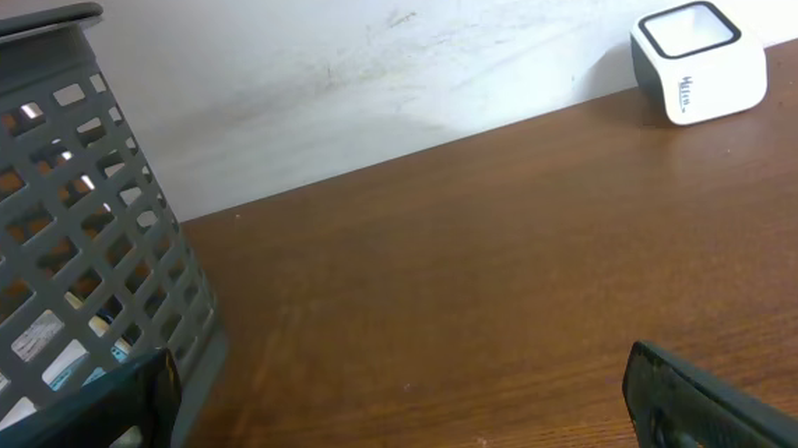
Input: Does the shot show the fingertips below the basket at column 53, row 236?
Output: yes
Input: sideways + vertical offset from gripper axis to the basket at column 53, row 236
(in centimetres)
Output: 19.8 cm to the left, 5.3 cm down
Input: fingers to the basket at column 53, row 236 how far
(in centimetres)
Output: about 25.3 cm
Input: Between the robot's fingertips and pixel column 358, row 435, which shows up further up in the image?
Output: the robot's fingertips
